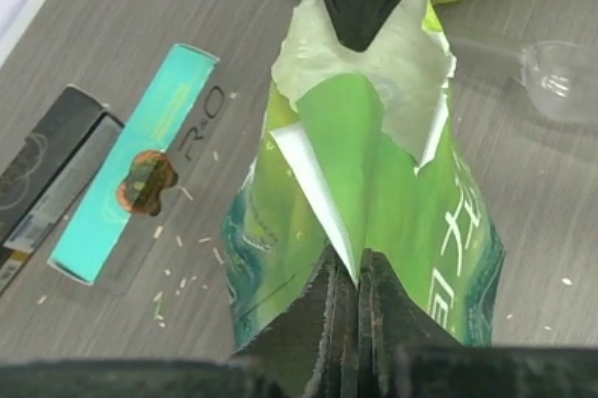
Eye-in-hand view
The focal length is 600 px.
Q1. Does the teal box at (133, 179) come in wider than 30 millimeters? True or false?
A1. True.

Q2. If the black box at (12, 203) were picked up and set down at the teal box at (133, 179), which way would it have moved across the image: left or right?
A2. Right.

